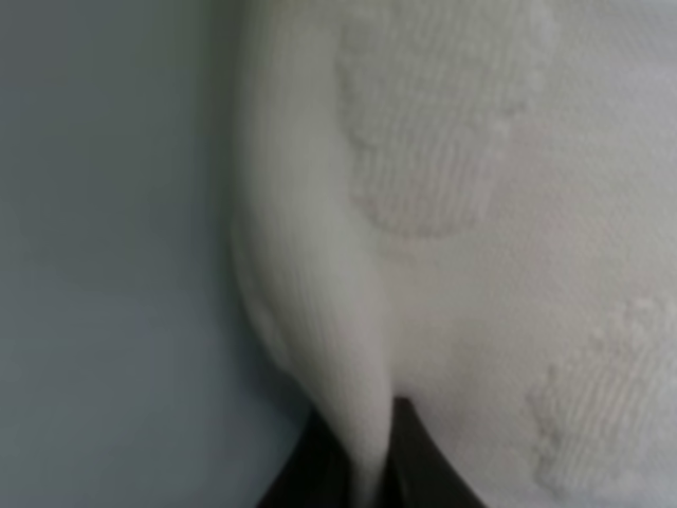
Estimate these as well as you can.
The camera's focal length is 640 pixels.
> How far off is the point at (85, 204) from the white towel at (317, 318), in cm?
4.0
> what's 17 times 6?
17 times 6 is 102.
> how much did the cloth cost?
can't tell from a photo
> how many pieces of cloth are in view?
there's just one piece of cloth.
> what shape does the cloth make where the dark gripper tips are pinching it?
it narrows to a point, kind of like a funnel.
